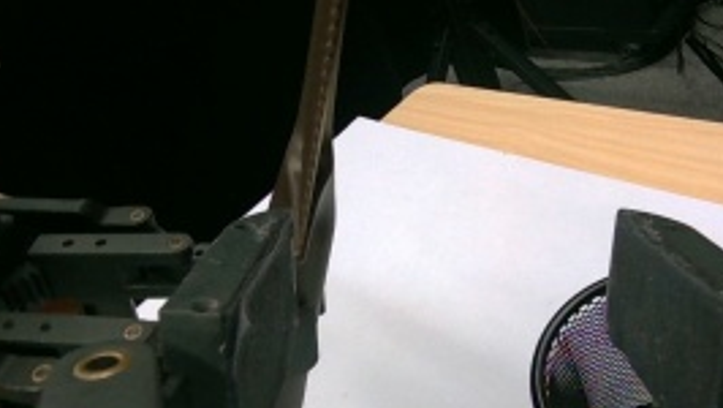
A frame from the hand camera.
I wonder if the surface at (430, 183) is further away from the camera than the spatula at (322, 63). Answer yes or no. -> yes
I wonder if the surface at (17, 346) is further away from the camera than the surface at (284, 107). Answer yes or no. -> no
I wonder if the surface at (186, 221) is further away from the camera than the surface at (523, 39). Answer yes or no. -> no
